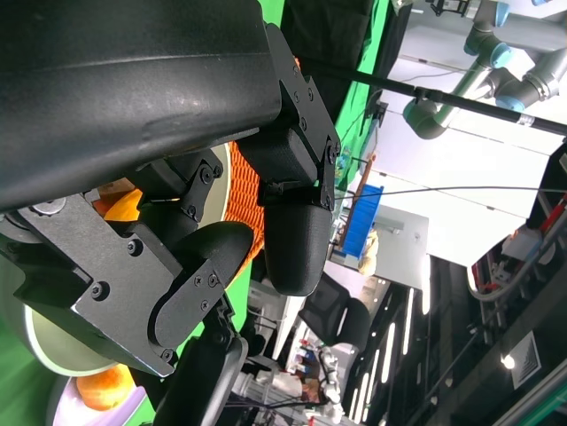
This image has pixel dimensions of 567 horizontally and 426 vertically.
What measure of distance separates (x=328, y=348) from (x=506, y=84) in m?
1.953

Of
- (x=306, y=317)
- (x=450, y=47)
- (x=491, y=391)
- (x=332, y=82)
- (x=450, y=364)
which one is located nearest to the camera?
(x=332, y=82)

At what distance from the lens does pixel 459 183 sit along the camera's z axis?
6.977 ft

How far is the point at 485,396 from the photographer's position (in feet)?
12.820

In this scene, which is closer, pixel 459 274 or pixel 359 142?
pixel 359 142

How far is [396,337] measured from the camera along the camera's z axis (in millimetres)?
5520

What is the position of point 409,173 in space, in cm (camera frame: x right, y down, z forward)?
(75.2, -25.8, 217.7)

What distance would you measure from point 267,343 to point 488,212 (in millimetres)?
2386

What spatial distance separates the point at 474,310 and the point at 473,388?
4.087 feet

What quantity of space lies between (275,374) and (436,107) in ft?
7.506

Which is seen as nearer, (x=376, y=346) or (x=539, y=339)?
(x=539, y=339)

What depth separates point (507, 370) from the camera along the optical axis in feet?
12.128

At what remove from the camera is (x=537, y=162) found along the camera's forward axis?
1.971m

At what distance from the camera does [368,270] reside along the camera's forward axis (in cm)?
127.9

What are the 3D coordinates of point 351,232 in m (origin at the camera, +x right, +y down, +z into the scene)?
(0.213, 0.064, 1.211)

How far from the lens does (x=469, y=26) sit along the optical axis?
1415mm

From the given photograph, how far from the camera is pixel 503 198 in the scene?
2.087m

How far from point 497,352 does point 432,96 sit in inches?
161.77

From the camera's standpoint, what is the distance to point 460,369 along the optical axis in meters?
4.522

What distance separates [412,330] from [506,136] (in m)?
4.195

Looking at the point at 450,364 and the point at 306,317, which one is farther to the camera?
the point at 450,364

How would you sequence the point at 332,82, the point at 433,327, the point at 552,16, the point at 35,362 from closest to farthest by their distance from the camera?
the point at 35,362, the point at 332,82, the point at 552,16, the point at 433,327

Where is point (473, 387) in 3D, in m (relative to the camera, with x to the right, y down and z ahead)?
(2.109, 1.986, 3.931)
